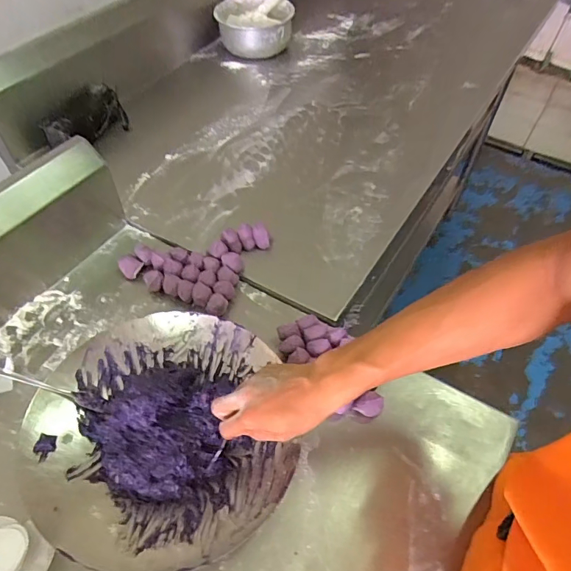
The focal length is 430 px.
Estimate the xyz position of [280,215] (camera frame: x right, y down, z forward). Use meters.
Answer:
(-0.008, -0.117, 0.795)

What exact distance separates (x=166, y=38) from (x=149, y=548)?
118.7cm

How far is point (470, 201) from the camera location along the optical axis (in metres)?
2.484

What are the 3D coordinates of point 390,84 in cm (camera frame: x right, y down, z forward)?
(25.6, -47.5, 114.9)

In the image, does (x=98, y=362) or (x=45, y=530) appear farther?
(x=98, y=362)

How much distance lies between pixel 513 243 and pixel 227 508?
2.267 m

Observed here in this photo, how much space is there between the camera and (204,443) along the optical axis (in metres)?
0.488

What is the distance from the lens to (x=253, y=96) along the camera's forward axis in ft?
4.018

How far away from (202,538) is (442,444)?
0.324m

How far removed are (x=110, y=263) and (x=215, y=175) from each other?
0.282 meters

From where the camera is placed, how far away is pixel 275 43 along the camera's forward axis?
119.4 cm

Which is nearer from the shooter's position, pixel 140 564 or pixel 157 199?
pixel 140 564

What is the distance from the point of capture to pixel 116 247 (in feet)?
2.442

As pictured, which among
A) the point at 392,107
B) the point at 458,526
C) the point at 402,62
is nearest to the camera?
the point at 458,526

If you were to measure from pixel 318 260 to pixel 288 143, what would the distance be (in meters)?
0.336

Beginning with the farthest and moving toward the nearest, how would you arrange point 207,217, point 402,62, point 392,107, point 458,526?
point 402,62 → point 392,107 → point 207,217 → point 458,526

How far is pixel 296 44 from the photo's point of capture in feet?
4.163

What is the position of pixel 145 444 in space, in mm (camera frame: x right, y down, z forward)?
(-160, 184, 472)

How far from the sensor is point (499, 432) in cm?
55.3

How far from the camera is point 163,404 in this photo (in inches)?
19.36

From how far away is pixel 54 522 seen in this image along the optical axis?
0.412 metres

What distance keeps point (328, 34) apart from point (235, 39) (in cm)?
30.2

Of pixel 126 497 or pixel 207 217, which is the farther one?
pixel 207 217
